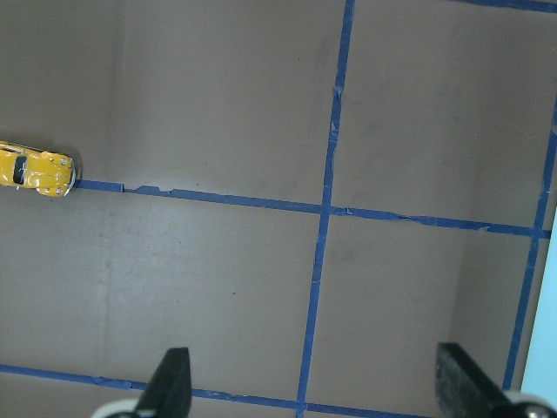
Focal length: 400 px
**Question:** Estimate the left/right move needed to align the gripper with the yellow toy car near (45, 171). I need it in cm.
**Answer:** left: 26.3

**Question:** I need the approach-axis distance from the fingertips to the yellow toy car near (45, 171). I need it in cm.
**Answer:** 27.8

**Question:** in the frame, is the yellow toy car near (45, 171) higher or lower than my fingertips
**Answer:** higher

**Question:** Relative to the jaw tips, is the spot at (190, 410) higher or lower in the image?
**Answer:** lower

